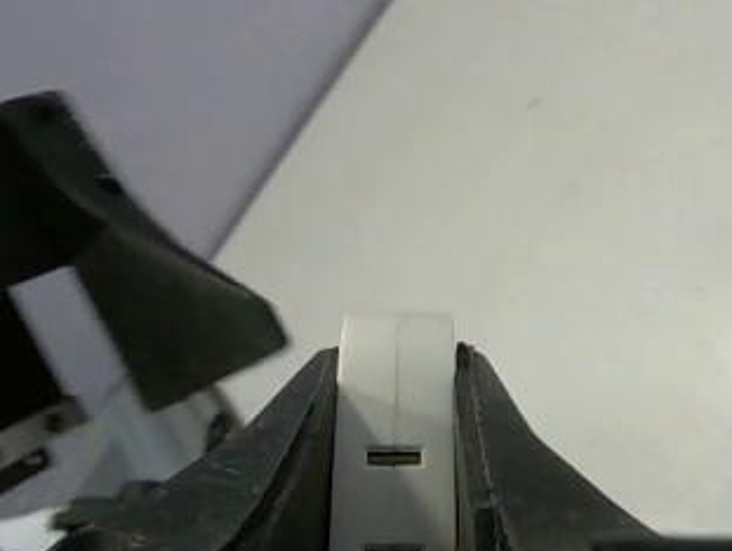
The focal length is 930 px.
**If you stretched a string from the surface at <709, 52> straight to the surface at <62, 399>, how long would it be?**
43.0 cm

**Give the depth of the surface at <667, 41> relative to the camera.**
56.8 cm

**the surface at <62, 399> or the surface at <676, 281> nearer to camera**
the surface at <62, 399>

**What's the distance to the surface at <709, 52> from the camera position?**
54.0 cm

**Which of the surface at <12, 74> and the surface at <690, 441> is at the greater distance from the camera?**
the surface at <12, 74>

